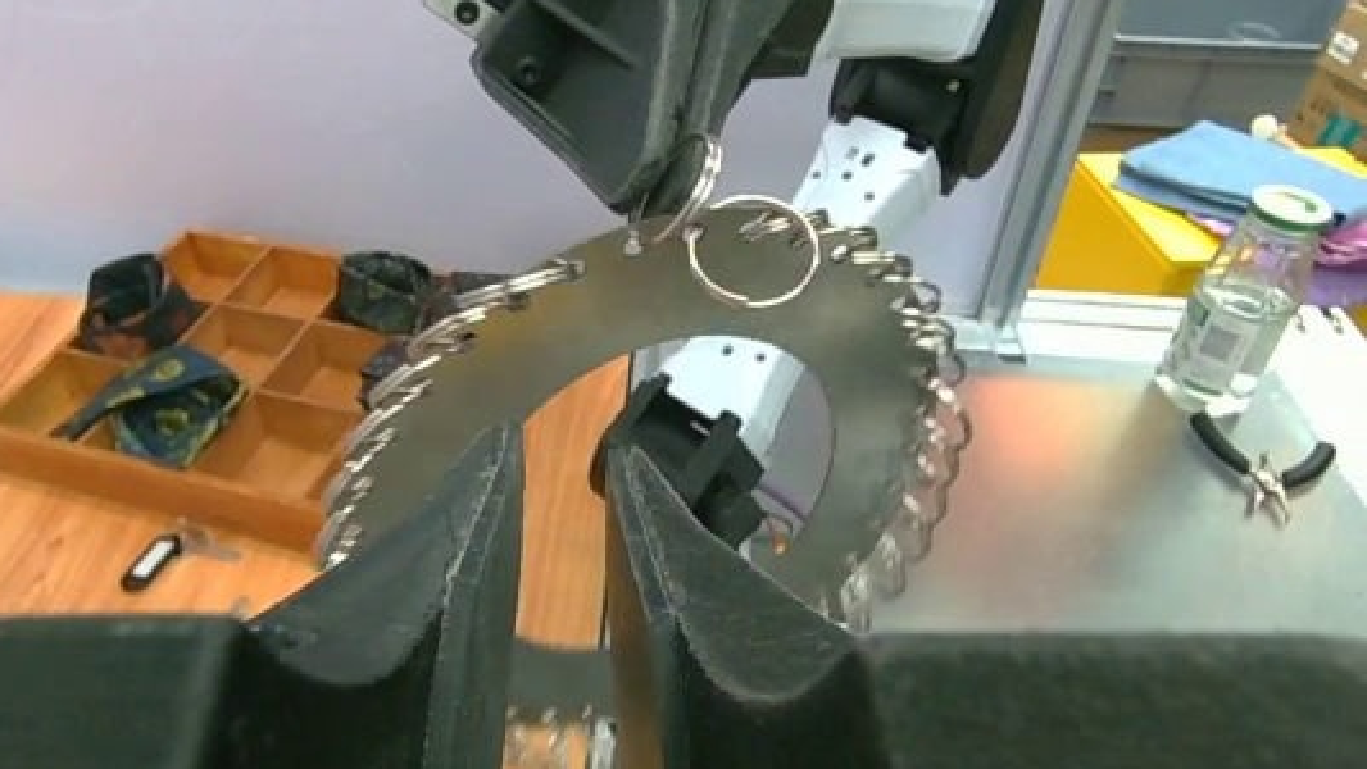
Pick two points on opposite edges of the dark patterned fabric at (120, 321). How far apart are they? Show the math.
Real size ≈ 7.9 cm
Endpoints: (92, 350), (168, 274)
Size in pixels = √((168 - 92)² + (350 - 274)²) = 107 px
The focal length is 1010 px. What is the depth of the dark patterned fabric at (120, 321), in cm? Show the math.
Depth = focal length · real size / size in pixels = 1010 · 7.9 / 107 = 74.6 cm
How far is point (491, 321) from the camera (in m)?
0.173
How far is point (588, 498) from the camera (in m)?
0.693
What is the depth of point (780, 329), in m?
0.178
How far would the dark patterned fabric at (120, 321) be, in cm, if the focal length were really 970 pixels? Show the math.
Depth = focal length · real size / size in pixels = 970 · 7.9 / 107 = 71.6 cm
